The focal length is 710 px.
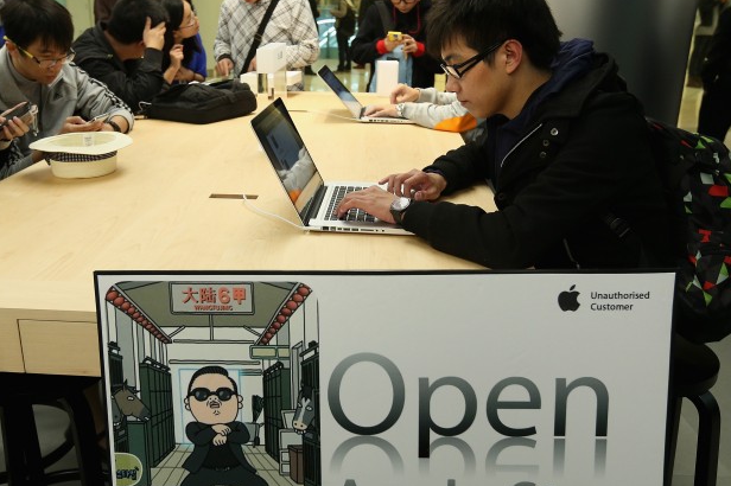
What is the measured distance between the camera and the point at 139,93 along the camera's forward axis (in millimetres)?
2827

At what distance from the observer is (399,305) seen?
811 mm

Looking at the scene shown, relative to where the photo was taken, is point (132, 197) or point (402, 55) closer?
point (132, 197)

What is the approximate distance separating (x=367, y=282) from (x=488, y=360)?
6.6 inches

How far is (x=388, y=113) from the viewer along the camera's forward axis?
111 inches

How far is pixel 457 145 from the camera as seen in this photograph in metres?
2.43

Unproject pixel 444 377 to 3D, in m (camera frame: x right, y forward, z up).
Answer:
(0.09, 0.83, -0.15)

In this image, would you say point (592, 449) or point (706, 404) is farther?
point (706, 404)

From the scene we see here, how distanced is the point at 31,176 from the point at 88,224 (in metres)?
0.50

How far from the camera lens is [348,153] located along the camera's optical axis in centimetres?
224

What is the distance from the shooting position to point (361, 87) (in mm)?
9179

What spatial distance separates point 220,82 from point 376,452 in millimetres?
2523

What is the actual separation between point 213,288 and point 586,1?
2.49 metres

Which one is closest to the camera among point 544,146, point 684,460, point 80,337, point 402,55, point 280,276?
point 280,276

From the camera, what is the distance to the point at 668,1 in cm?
283

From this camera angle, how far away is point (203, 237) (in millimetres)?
1429

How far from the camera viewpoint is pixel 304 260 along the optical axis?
1318mm

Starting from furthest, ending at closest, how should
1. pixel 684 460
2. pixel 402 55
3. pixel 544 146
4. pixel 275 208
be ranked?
pixel 402 55 → pixel 684 460 → pixel 275 208 → pixel 544 146

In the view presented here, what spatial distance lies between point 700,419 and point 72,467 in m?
1.68

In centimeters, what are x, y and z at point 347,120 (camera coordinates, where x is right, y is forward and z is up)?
(-7, 286, 49)

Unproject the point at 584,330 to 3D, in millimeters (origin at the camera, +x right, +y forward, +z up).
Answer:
(248, 819, -99)

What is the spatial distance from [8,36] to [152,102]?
752 mm

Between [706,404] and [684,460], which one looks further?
[684,460]
